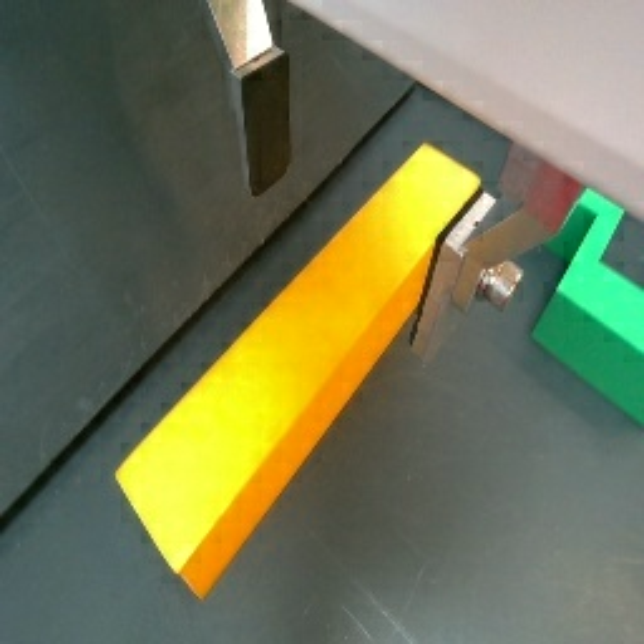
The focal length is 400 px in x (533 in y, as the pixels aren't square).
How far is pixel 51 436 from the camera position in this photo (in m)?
0.168

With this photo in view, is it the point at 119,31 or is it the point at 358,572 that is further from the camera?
the point at 119,31

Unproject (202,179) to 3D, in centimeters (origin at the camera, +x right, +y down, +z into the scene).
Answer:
(-5.9, -5.8, 20.8)

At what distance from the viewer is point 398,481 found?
0.175 metres

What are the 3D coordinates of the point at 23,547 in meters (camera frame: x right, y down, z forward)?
(-0.120, 0.069, 0.162)

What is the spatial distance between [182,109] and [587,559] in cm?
24.1

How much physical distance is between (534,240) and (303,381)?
9.0 centimetres

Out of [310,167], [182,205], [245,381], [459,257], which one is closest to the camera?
[459,257]

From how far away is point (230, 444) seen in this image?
5.65 inches

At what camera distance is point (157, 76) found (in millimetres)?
194

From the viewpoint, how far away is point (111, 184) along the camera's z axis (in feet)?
0.599

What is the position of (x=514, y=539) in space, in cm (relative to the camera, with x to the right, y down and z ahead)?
(8.4, 6.7, 16.3)

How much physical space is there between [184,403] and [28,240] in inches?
3.45

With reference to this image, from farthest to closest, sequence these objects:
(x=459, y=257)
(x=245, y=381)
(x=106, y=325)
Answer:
(x=106, y=325), (x=245, y=381), (x=459, y=257)

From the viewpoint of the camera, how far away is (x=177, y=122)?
20.0cm

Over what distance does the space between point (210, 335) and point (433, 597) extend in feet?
0.458

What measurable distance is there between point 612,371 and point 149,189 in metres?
0.232

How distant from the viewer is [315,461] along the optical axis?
0.179 meters

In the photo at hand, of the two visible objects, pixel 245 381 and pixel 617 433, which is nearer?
pixel 245 381

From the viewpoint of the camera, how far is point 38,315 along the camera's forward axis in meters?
0.167

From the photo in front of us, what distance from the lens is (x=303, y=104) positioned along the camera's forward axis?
0.246 metres

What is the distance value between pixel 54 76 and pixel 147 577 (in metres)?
0.164

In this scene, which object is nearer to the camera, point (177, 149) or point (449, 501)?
point (449, 501)
